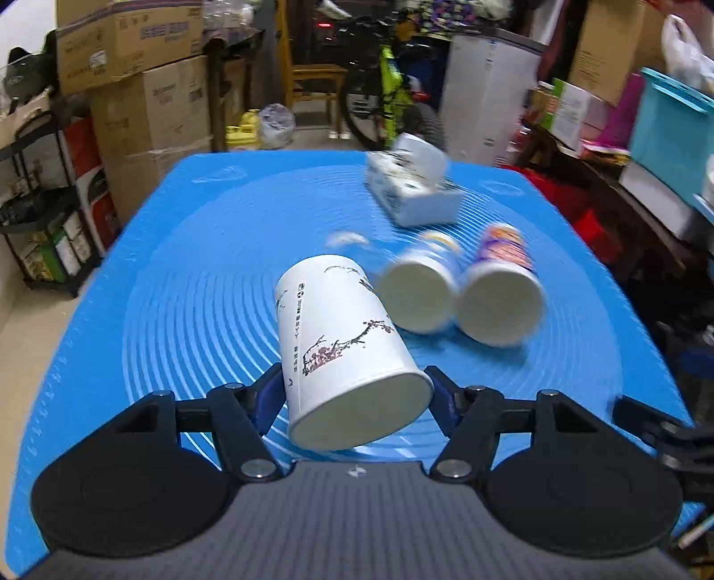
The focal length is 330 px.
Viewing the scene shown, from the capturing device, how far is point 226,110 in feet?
4.27

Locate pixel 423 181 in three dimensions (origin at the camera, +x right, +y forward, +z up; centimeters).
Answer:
(8.1, 39.3, 13.8)

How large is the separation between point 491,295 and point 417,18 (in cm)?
217.9

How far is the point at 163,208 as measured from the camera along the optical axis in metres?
0.41

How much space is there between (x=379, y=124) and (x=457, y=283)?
1.12 m

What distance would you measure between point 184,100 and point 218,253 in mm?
890

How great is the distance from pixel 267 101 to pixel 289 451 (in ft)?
7.18

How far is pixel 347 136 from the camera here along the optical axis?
76.31 inches

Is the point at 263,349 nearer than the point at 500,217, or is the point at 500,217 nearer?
the point at 263,349

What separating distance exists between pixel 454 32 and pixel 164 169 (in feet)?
5.62

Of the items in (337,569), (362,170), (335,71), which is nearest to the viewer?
(337,569)

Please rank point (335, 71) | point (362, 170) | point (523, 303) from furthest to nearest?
point (335, 71) > point (362, 170) > point (523, 303)

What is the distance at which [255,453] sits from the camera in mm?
65

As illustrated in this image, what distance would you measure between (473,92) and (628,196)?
1.01 metres

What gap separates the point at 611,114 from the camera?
0.65 meters

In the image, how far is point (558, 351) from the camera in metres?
0.29

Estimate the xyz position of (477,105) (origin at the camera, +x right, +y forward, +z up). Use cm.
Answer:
(56.1, 131.0, 87.6)

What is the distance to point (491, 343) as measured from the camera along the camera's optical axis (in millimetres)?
284

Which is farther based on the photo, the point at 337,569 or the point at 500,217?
the point at 500,217

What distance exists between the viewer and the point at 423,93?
187.9 cm

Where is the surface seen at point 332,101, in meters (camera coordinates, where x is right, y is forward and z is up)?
(-0.182, 2.130, 1.381)

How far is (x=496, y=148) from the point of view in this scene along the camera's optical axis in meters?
1.38

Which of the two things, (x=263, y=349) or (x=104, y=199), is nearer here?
(x=263, y=349)
